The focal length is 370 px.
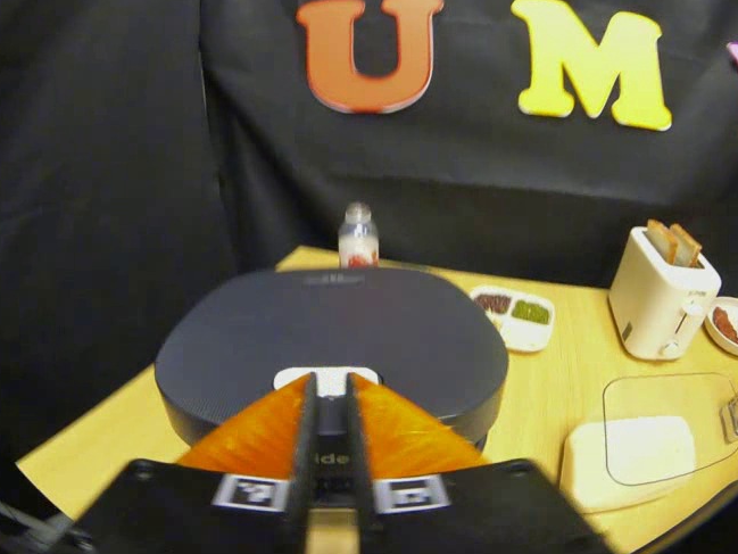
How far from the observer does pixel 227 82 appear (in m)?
0.658

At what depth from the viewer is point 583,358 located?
45.8 cm

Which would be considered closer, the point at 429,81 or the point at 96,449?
the point at 96,449

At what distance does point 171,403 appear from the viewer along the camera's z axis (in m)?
0.167

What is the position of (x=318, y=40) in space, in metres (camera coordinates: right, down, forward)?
(-0.096, -0.537, 0.581)

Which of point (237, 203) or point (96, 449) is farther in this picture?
point (237, 203)

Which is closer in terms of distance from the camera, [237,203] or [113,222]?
[113,222]

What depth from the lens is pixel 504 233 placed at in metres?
0.699

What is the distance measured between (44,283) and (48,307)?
6.5 cm

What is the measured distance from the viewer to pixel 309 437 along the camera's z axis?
0.105 meters

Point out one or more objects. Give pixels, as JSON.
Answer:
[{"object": "dark-lidded rice cooker", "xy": [331, 352]}]

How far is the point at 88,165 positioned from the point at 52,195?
0.105 meters

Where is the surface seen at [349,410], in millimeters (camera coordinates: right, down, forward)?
(-7, 58, 130)

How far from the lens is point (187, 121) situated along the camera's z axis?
0.672 meters

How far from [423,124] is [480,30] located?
247 millimetres

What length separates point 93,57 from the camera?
0.432 m

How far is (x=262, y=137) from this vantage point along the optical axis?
2.379 ft

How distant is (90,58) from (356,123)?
0.594 metres
